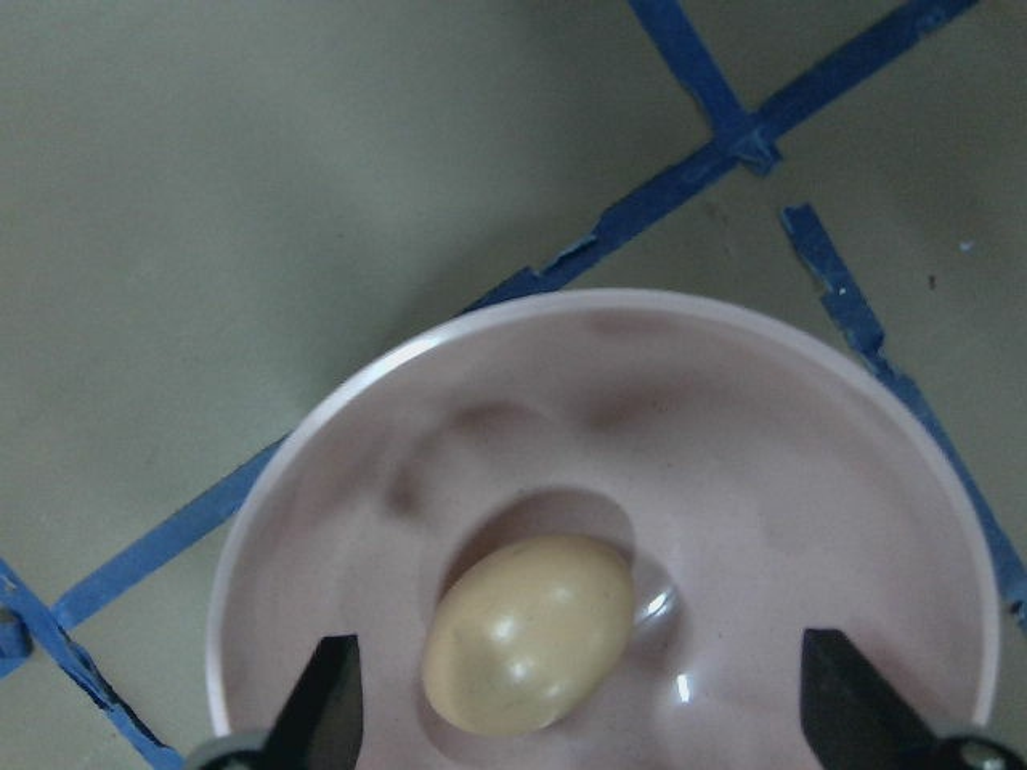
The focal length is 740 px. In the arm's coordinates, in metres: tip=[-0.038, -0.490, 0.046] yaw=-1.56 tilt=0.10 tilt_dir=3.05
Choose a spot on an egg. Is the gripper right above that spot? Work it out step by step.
Egg: pixel (530, 632)
Where the gripper would land: (570, 614)
Gap right in the picture ≈ -0.009 m
Gap up in the picture ≈ -0.005 m
Picture right, in the arm's axes = (cos(yaw), sin(yaw)) = (cos(-1.56), sin(-1.56)) = (0.011, -1.000)
Picture up, in the arm's axes = (-sin(yaw), cos(yaw)) = (1.000, 0.011)
Move = gap right * picture right + gap up * picture up = -0.009 * (0.011, -1.000) + (-0.005) * (1.000, 0.011) = (-0.005, 0.009) m
Goal = tip + move = (-0.038, -0.490) + (-0.005, 0.009) = (-0.043, -0.481) m
Distance to move = sqrt((-0.005)^2 + 0.009^2) = 0.010 m
Lined up (within 0.02 m)? 0.010 < 0.02, so yes
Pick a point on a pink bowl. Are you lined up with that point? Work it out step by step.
Pink bowl: pixel (775, 498)
Where the gripper would land: (570, 614)
Gap right in the picture ≈ 0.051 m
Gap up in the picture ≈ 0.024 m
Picture right, in the arm's axes = (cos(yaw), sin(yaw)) = (cos(-1.56), sin(-1.56)) = (0.011, -1.000)
Picture up, in the arm's axes = (-sin(yaw), cos(yaw)) = (1.000, 0.011)
Move = gap right * picture right + gap up * picture up = 0.051 * (0.011, -1.000) + 0.024 * (1.000, 0.011) = (0.025, -0.051) m
Goal = tip + move = (-0.038, -0.490) + (0.025, -0.051) = (-0.013, -0.541) m
Distance to move = sqrt(0.025^2 + (-0.051)^2) = 0.057 m
Lined up (within 0.02 m)? 0.057 >= 0.02, so no
